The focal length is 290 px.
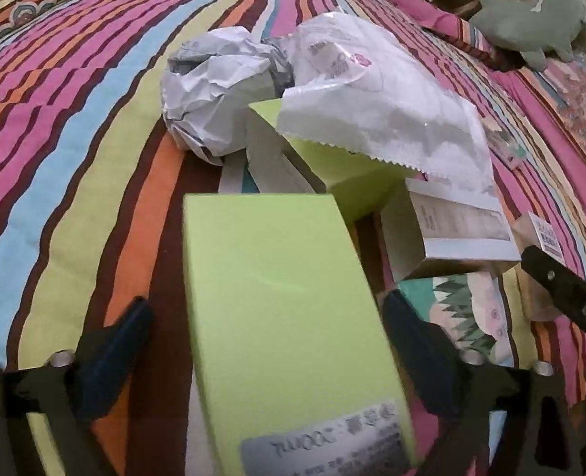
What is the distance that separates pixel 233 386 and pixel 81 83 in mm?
248

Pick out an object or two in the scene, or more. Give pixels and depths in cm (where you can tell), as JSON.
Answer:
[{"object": "striped bedspread", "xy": [29, 177], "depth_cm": 11.6}, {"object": "teal-patterned packet", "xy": [461, 311], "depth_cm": 11.7}, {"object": "lime green box", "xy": [280, 320], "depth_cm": 6.4}, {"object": "white wrapper", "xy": [381, 102], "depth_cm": 8.6}, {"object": "green plush toy", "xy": [529, 20]}, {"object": "white window box", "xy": [456, 231]}]

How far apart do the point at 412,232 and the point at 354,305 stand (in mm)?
75

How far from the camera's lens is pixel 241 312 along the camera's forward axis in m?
0.063

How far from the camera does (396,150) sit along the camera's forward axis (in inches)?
3.70

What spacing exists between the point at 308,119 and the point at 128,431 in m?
0.128

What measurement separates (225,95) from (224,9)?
0.329 m

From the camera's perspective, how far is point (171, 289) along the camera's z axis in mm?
114

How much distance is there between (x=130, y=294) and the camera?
107mm

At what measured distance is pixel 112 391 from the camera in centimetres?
6.9

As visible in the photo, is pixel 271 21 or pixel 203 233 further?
pixel 271 21

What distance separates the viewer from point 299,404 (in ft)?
0.175

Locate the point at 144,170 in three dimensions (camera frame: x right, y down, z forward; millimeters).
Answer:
(-80, -36, 141)

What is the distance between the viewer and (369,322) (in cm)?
6.8

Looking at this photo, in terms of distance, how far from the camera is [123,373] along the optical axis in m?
0.078

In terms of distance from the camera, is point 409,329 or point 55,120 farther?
point 55,120

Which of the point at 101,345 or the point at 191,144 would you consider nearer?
the point at 101,345

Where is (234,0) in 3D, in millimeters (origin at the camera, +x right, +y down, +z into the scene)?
(-85, -380, 351)
